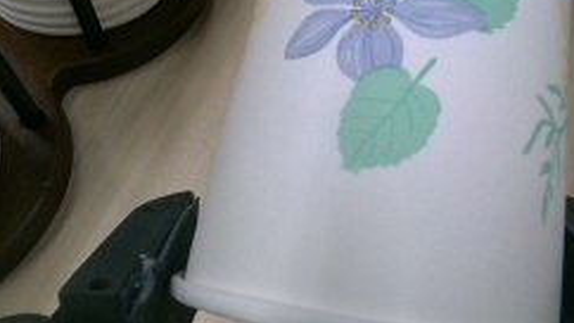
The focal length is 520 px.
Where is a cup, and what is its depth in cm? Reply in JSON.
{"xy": [402, 181], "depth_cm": 6.1}
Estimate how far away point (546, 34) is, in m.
0.07
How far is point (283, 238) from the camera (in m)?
0.06
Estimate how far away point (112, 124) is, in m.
0.19
